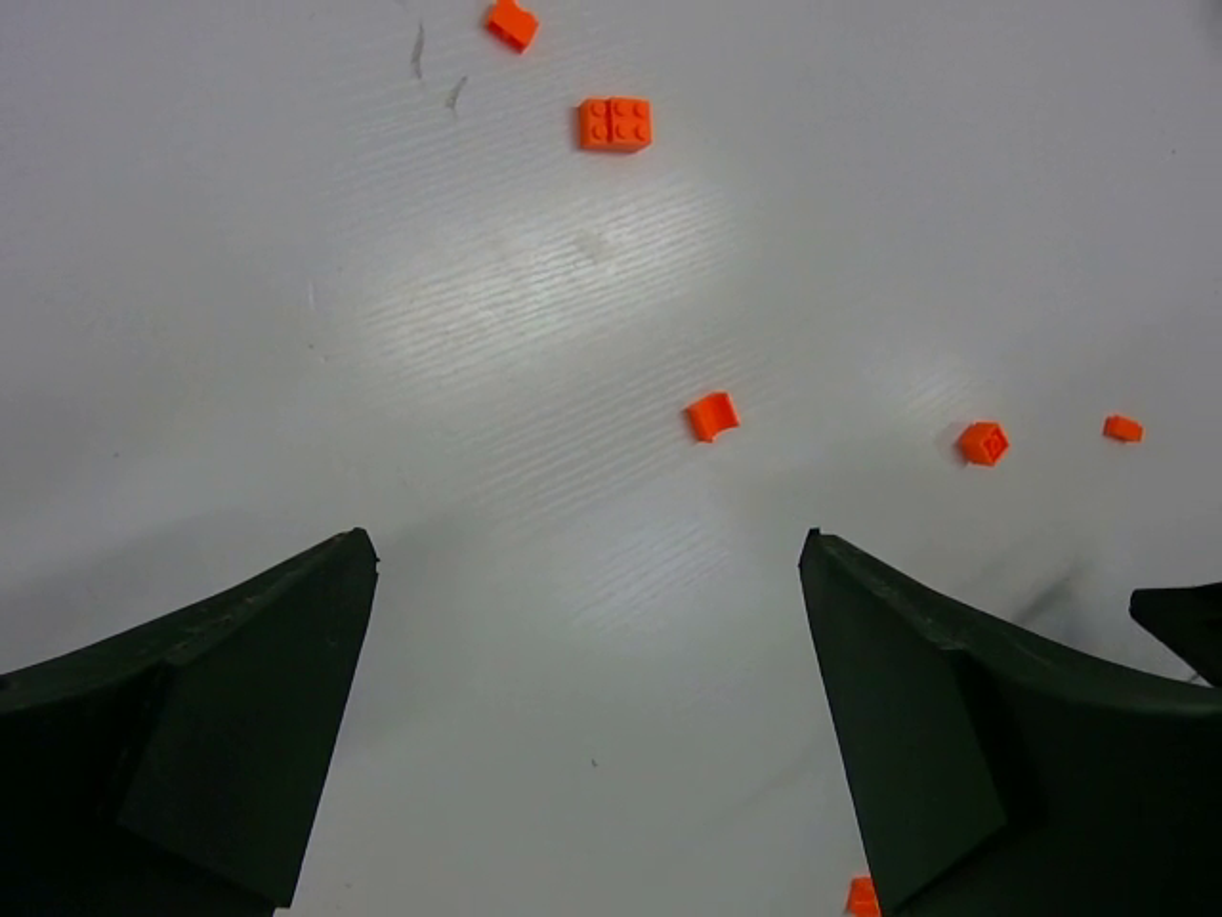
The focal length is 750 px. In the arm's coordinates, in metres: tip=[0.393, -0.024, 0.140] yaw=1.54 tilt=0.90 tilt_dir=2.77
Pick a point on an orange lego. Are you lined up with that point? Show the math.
Orange lego: pixel (982, 444)
Spot straight below the gripper: (455, 498)
Error right in the image ≈ 0.260 m
Error up in the image ≈ 0.016 m
Image right, in the arm's axes = (cos(yaw), sin(yaw)) = (cos(1.54), sin(1.54)) = (0.031, 1.000)
Image up, in the arm's axes = (-sin(yaw), cos(yaw)) = (-1.000, 0.031)
Move = error right × image right + error up × image up = 0.260 × (0.031, 1.000) + 0.016 × (-1.000, 0.031) = (-0.008, 0.260) m
Goal = tip + move = (0.393, -0.024) + (-0.008, 0.260) = (0.385, 0.236) m
Distance to move = √((-0.008)² + 0.260²) = 0.260 m
Lined up (within 0.02 m)? 0.260 ≥ 0.02, so no
